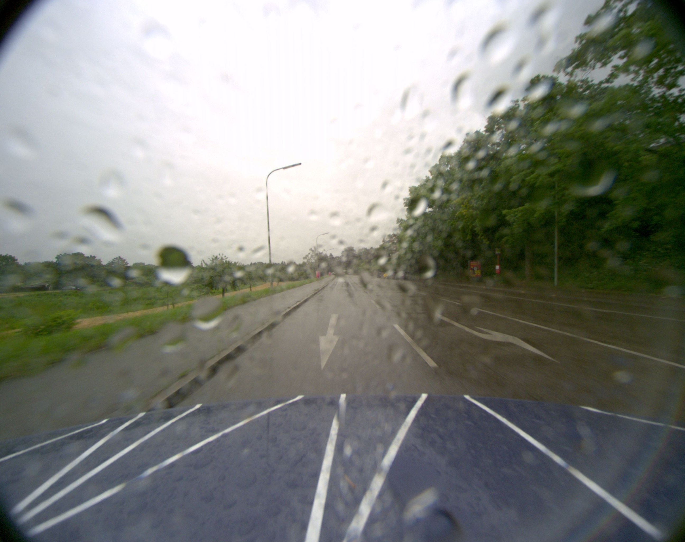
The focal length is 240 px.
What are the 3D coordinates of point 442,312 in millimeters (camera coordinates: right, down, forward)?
(3671, 1437, 8925)

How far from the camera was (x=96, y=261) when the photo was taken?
79.9 meters

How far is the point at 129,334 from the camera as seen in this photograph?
17.5ft

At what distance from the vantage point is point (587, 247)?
16833 millimetres

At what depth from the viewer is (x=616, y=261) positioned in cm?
1542

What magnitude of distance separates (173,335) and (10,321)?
30.1 metres

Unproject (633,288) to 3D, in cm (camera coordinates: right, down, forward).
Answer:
(1478, 73, 1227)

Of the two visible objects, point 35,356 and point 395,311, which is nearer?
point 35,356

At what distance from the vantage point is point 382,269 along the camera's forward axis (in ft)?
213

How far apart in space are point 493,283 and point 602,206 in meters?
9.17

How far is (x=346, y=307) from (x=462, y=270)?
24.9 meters

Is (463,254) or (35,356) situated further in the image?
(463,254)

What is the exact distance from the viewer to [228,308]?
9.34m

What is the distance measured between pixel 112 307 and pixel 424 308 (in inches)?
1518

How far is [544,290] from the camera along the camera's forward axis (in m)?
16.2

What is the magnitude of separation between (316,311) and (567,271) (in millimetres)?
18805

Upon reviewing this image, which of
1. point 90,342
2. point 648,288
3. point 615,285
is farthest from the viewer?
point 615,285

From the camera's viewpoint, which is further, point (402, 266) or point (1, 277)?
point (1, 277)

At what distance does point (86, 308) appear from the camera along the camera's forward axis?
30.5 meters

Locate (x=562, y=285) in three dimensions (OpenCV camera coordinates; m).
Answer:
(14.82, 0.78, 16.28)

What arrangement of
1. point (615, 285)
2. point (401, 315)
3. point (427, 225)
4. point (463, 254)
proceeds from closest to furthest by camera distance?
1. point (401, 315)
2. point (615, 285)
3. point (427, 225)
4. point (463, 254)

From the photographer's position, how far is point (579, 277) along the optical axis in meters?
16.5

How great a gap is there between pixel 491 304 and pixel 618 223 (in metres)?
5.60
